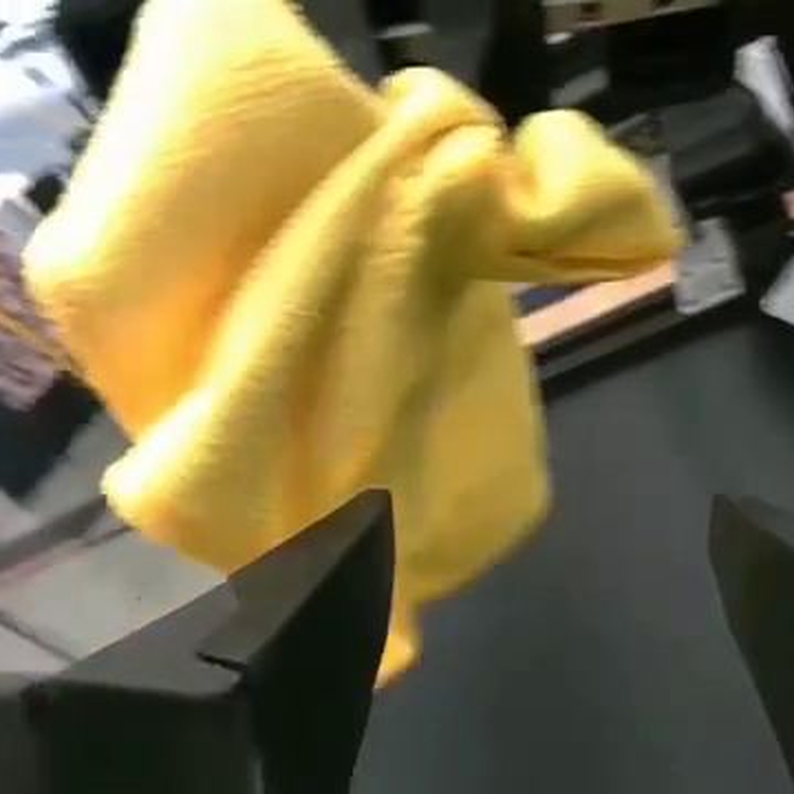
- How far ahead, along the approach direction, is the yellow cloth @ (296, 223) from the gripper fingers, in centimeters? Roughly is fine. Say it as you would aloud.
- Three centimetres.
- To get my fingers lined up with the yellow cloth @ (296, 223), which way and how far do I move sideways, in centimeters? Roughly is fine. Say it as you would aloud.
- Left five centimetres.
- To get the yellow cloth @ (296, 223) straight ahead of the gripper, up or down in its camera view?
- Up.
